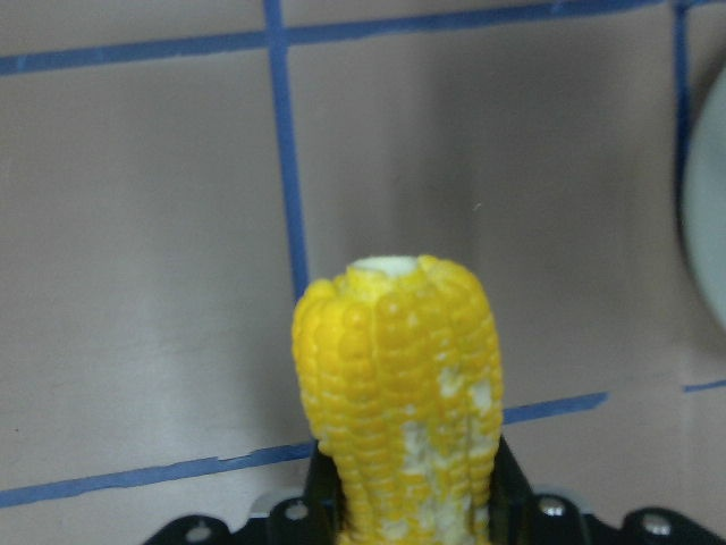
The camera's distance to the spot at pixel (436, 508) comes out to 14 cm.
The range from the camera to the spot at pixel (677, 505) is 37 cm.
Relative to the camera, the spot at pixel (203, 290) sits at a depth of 32 cm.
The camera sees the spot at pixel (518, 198) at a depth of 33 cm.
Relative to the camera, the spot at pixel (353, 214) sits at a depth of 32 cm.
From where the picture was taken, the spot at pixel (52, 506) is about 32 cm away.
The scene depth at the spot at pixel (261, 298) is 32 cm.
